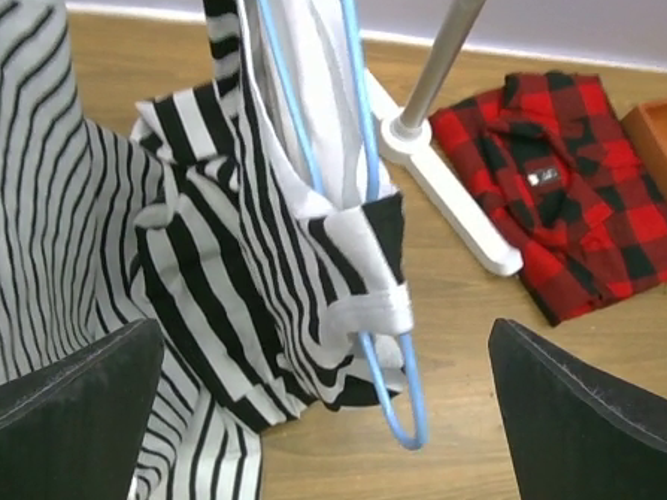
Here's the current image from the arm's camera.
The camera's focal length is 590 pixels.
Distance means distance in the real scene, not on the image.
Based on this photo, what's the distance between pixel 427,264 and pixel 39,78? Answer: 38.7 cm
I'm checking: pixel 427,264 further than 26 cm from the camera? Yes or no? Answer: yes
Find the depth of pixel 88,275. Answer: 44.9 cm
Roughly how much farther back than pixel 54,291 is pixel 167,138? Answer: 16.8 cm
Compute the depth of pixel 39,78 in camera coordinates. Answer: 34.8 cm
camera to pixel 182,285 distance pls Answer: 52.3 cm
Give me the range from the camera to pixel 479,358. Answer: 57.0 cm
